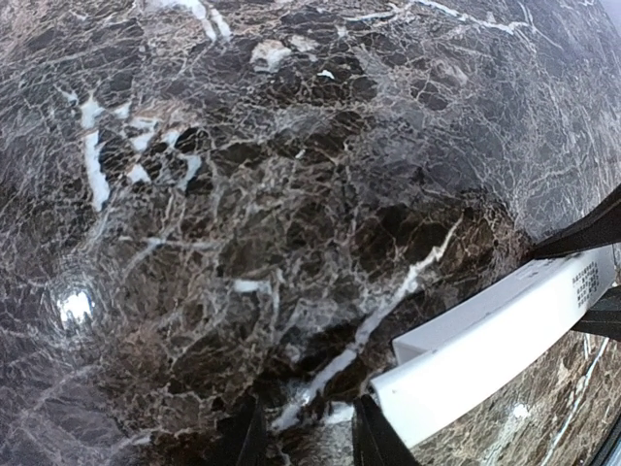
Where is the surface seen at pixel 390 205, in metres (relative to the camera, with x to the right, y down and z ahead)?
(0.032, -0.010, 0.117)

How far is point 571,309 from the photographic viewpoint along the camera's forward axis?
10.6 centimetres

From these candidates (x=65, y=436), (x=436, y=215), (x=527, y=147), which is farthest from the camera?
(x=527, y=147)

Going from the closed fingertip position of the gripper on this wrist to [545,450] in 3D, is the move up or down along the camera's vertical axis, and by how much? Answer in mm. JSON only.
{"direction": "down", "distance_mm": 79}

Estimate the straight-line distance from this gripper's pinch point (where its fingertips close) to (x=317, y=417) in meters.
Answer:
0.012

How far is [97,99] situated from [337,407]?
132 mm

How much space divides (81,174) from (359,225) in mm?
94

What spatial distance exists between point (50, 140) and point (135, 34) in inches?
1.91

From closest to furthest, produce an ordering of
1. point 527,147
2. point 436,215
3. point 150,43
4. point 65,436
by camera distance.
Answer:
point 65,436 → point 150,43 → point 436,215 → point 527,147

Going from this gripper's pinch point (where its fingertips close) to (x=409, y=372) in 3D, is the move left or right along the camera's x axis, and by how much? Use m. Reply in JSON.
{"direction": "right", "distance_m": 0.028}

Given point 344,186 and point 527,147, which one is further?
point 527,147

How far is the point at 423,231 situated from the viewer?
12.0cm

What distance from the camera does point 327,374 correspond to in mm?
104

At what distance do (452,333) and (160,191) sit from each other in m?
0.101

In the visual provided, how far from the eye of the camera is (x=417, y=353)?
96mm

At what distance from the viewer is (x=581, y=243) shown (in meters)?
0.106

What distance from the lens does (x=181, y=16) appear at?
0.333ft

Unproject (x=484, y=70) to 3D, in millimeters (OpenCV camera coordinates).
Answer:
(97, -87, 144)

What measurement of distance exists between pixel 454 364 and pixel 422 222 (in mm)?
54

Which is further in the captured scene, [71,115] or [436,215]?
[436,215]

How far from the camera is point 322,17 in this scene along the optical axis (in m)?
0.118

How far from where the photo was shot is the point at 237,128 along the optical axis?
10.4cm

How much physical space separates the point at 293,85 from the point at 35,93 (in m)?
0.095

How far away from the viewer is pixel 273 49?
110 millimetres

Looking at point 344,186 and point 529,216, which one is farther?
point 529,216

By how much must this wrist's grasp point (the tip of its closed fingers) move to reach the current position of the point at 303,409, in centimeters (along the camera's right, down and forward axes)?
(-0.2, 0.4, 0.8)

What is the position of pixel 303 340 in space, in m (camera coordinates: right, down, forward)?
(0.000, 0.034, 0.103)
